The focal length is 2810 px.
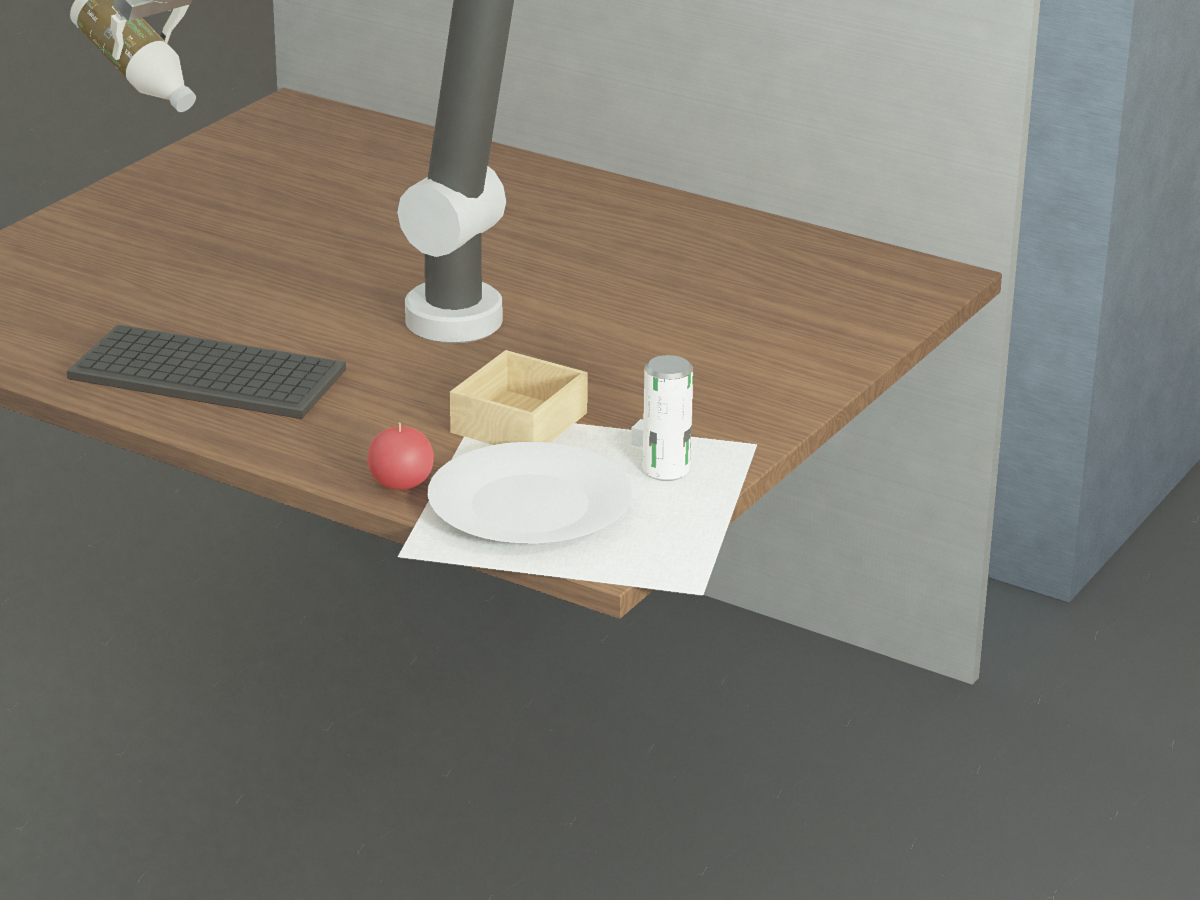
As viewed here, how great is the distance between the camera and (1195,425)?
4396 millimetres

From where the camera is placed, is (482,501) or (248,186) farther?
(248,186)

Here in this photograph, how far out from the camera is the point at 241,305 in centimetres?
349.7

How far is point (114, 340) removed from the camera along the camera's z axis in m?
3.371

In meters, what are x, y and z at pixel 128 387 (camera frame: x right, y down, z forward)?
(-0.552, -0.073, 3.294)

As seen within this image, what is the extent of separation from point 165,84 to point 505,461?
0.746m

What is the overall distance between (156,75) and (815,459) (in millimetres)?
1049

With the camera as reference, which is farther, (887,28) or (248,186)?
(248,186)

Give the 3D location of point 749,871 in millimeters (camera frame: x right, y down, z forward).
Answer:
(188, 529, 3529)

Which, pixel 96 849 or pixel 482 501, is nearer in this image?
pixel 482 501

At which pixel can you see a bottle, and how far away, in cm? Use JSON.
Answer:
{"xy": [137, 54], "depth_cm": 351.5}

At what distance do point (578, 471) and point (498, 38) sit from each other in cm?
51.8

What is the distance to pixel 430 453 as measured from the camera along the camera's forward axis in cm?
308.1

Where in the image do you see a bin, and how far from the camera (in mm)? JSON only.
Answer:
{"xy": [518, 400], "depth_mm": 3278}

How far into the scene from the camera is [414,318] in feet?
11.205

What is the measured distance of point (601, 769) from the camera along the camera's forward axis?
3717mm

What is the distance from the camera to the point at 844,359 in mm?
3386

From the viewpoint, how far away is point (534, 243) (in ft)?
12.031

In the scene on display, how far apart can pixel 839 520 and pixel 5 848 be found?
1212 mm
